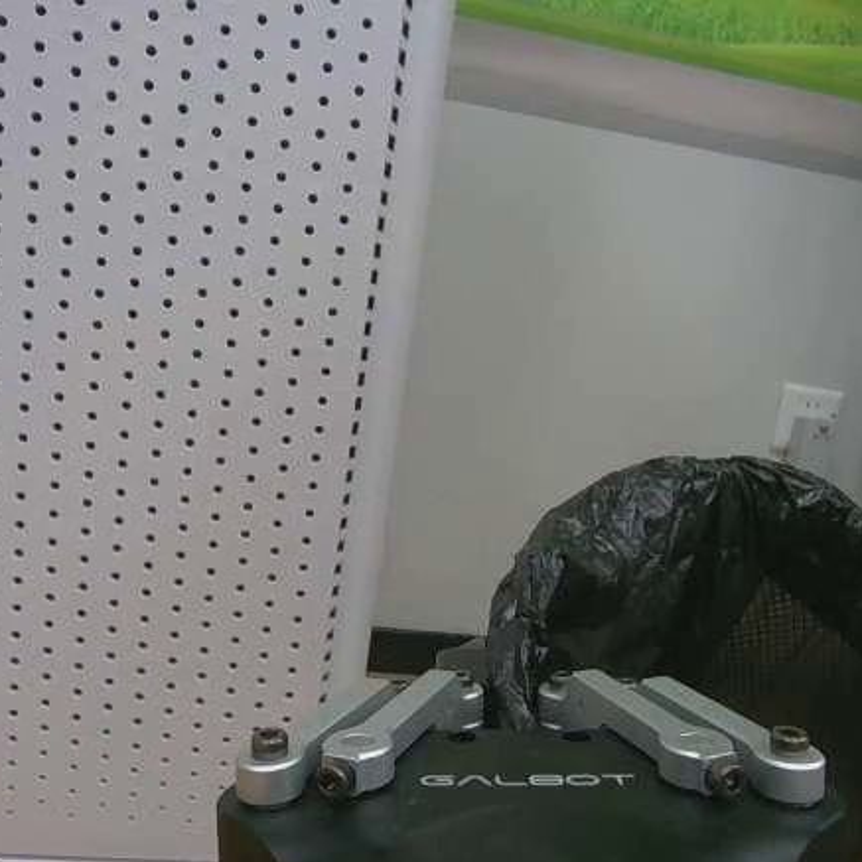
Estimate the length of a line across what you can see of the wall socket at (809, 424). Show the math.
Physical size ≈ 7.0 cm
Endpoints: (778, 417), (836, 430)
Apparent size = √((836 - 778)² + (430 - 417)²) = 59 px
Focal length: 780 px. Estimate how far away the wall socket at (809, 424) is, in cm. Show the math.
Distance from the camera = focal length · physical size / apparent size = 780 · 7.0 / 59 = 92.5 cm
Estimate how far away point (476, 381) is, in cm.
92.9
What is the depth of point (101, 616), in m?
0.432
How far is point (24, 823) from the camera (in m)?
0.453
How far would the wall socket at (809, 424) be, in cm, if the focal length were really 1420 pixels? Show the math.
Distance from the camera = focal length · physical size / apparent size = 1420 · 7.0 / 59 = 168.5 cm
